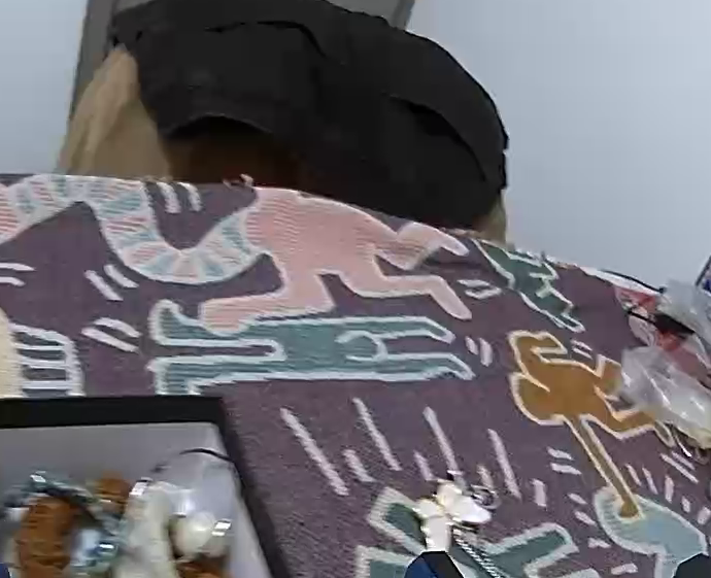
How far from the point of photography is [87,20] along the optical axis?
141.3cm

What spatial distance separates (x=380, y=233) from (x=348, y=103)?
9.29 inches

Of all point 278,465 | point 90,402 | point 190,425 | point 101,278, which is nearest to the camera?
point 90,402

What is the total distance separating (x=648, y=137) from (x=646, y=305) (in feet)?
1.812

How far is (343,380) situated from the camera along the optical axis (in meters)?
0.379

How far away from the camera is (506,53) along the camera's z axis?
4.767ft

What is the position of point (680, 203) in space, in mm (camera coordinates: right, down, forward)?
(603, -173, 1053)

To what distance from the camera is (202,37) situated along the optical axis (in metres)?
0.621

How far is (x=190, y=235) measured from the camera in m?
0.450

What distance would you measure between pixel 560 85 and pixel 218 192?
3.541 feet

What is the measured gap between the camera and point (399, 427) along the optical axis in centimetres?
36.1

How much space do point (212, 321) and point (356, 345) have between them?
95 mm

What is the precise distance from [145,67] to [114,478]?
0.478m

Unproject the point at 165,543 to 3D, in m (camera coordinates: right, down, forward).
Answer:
(-0.061, 0.084, 0.191)

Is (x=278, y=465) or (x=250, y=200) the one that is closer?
(x=278, y=465)

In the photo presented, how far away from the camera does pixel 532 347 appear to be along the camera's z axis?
1.678 feet

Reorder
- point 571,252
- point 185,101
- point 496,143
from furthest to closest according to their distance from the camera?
point 571,252 → point 496,143 → point 185,101

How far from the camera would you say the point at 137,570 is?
0.622ft

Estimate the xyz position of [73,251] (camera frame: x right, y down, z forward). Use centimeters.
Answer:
(-18.3, -2.8, 39.0)

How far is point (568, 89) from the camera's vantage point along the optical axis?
4.229 feet

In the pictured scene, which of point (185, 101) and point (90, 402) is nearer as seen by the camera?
point (90, 402)

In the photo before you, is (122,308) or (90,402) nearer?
(90,402)

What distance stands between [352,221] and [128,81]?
0.922ft
